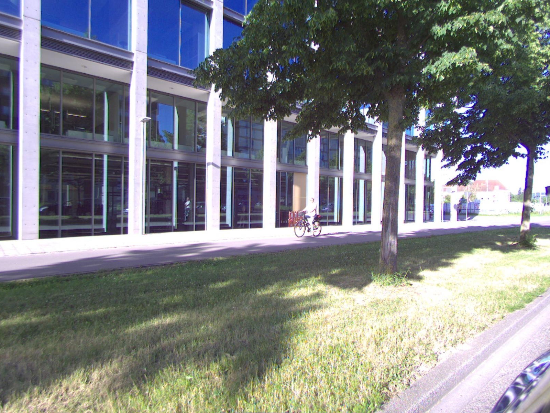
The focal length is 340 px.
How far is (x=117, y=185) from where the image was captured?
1653cm

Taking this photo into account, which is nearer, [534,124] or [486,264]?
[486,264]

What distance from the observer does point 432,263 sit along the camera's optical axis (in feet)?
28.3

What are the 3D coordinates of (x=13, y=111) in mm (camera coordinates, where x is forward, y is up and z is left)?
(13544, 3772, 10819)

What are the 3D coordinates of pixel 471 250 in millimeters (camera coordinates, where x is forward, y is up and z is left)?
(11286, -1360, -6273)

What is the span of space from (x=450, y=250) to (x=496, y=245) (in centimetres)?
303

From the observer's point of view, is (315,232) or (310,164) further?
(310,164)

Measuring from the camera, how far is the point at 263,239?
1333 centimetres

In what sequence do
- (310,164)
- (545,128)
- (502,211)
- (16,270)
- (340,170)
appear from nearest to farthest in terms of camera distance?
(16,270) → (545,128) → (310,164) → (340,170) → (502,211)

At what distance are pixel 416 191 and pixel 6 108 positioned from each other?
3328 cm

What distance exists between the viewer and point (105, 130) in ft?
52.9

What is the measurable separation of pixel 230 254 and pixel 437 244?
7901 millimetres

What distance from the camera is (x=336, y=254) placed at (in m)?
9.61

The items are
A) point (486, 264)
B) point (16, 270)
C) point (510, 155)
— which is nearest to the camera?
point (16, 270)

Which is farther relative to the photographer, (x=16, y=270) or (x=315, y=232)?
(x=315, y=232)

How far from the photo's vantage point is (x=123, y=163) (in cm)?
1526

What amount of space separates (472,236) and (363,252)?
335 inches

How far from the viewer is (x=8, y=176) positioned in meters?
12.3

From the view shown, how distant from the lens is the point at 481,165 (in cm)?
1432

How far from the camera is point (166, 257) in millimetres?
8853

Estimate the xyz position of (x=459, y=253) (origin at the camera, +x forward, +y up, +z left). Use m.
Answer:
(10.50, -1.35, -5.48)

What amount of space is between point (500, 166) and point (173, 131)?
1551cm

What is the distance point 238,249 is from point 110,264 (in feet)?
12.7
